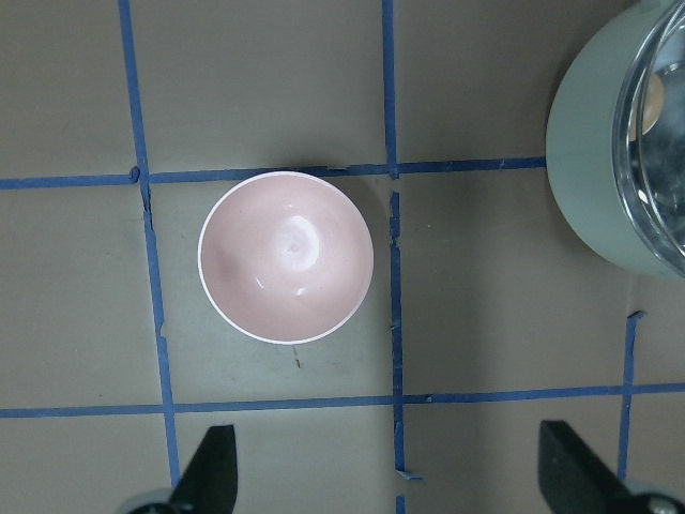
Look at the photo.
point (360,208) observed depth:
48 cm
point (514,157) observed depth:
48 cm
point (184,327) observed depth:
51 cm
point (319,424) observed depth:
53 cm
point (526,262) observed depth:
49 cm
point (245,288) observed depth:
48 cm
